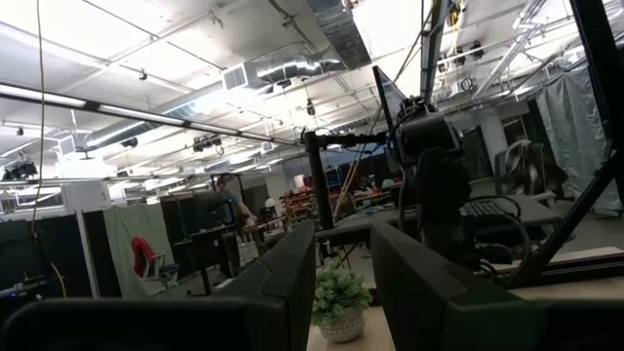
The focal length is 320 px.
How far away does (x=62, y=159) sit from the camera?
14.210ft

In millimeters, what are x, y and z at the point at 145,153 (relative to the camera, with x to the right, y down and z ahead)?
(-2754, -412, 5120)

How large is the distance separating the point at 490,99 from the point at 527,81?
59.0 centimetres

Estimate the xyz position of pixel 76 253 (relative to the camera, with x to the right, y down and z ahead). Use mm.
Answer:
(-2576, 813, 3377)

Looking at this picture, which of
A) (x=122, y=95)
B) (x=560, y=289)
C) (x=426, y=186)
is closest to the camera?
(x=426, y=186)

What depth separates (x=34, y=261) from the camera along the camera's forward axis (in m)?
2.96

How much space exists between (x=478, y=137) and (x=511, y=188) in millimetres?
2609

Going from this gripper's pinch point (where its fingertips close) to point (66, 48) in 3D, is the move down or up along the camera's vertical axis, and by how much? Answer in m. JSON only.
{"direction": "up", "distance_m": 1.163}

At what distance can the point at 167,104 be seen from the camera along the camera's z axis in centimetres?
389.6

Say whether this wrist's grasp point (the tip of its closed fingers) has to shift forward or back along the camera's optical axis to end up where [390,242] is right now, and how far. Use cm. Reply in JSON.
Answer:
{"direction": "back", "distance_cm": 2.4}

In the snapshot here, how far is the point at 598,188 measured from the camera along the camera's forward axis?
2.050 feet

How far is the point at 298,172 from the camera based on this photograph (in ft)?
17.34

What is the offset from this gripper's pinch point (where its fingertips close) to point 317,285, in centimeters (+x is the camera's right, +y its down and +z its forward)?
(-0.5, 19.8, 53.4)

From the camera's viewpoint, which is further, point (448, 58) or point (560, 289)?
point (448, 58)

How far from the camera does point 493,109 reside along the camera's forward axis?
190.28 inches

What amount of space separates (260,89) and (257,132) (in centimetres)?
170.2

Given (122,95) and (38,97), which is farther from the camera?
(122,95)

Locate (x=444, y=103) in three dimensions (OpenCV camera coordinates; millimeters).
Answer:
(2041, -1182, 4958)

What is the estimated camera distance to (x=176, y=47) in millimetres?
3141

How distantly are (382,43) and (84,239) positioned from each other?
13.594 ft

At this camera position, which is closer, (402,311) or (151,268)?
(402,311)

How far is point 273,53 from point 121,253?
9.463 feet

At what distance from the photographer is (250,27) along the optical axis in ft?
10.38

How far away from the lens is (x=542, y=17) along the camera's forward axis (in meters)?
3.75

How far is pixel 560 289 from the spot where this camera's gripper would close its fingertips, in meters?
0.74

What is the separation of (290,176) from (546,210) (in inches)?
172.81

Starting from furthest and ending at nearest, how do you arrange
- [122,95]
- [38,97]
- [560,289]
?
[122,95]
[38,97]
[560,289]
